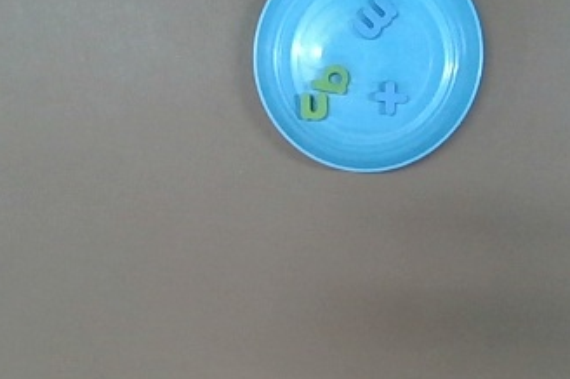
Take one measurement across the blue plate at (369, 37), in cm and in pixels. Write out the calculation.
True size ~ 19.8 cm
Edges: (254, 54), (482, 54)
Size in the image = 482 - 254 = 228 px
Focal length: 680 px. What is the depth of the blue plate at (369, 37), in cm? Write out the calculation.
Distance from the camera = focal length * true size / size in the image = 680 * 19.8 / 228 = 59.1 cm
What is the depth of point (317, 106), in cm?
61.1
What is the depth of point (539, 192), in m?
0.62
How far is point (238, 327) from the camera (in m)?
0.66
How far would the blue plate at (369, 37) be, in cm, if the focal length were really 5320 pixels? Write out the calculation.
Distance from the camera = focal length * true size / size in the image = 5320 * 19.8 / 228 = 462.0 cm
